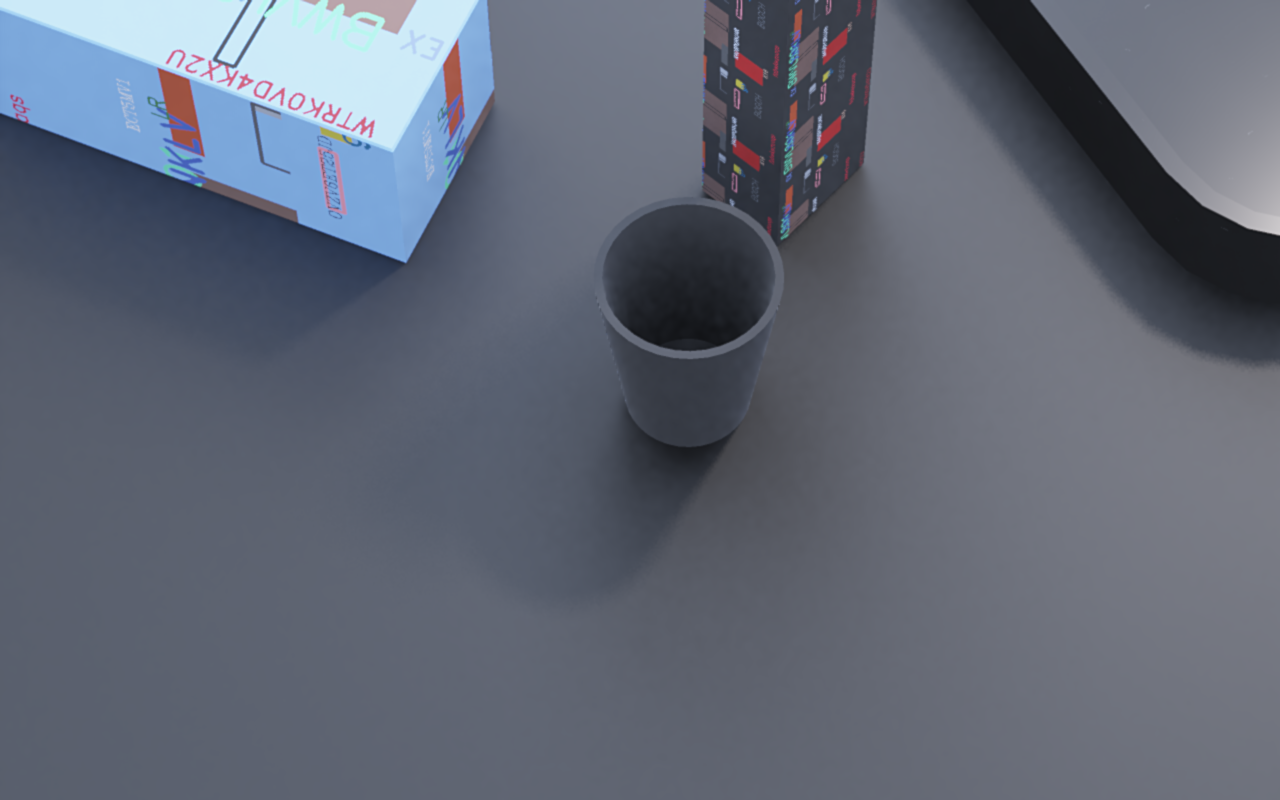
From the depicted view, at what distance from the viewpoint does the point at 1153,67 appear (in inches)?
53.56

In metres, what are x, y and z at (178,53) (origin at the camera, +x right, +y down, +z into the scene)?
(-0.164, -0.123, 1.280)

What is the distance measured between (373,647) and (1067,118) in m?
0.332

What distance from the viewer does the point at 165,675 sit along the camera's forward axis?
1240mm

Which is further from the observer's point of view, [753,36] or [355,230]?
[355,230]

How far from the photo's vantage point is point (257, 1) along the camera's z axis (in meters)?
1.292

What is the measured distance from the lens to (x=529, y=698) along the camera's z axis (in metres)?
1.234

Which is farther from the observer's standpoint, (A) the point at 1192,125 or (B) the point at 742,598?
(A) the point at 1192,125

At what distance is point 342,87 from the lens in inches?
50.10

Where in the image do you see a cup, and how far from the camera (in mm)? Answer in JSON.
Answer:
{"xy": [688, 304], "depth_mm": 1285}

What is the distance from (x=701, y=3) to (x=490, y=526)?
23.9 cm

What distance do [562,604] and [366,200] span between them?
16.6cm

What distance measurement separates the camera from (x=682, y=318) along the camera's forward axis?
1292 millimetres

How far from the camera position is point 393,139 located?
4.138 ft

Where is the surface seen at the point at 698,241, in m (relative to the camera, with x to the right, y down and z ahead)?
(0.020, -0.055, 1.257)

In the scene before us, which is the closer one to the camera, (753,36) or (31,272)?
(753,36)

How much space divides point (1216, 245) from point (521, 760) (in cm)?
31.3

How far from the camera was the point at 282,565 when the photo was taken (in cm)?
126.1
